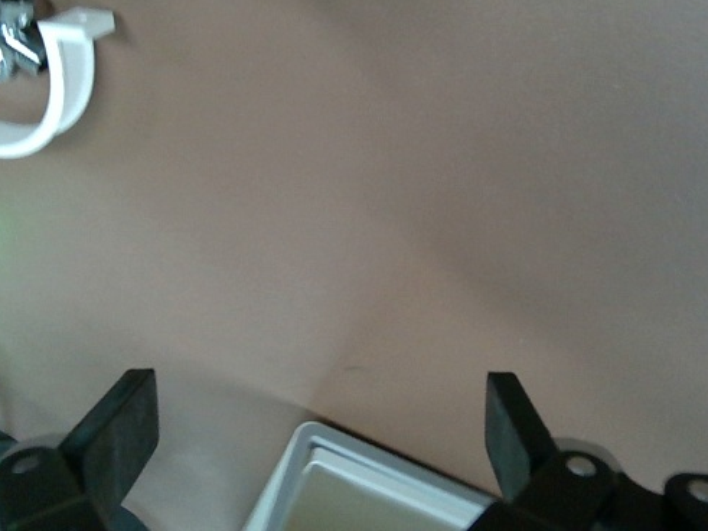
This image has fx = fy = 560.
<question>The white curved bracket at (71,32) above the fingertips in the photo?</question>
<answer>Yes.</answer>
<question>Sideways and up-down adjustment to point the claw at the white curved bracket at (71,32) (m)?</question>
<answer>Roughly 0.124 m left and 0.128 m up.</answer>
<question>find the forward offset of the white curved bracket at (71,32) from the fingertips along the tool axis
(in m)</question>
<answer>Approx. 0.108 m.</answer>
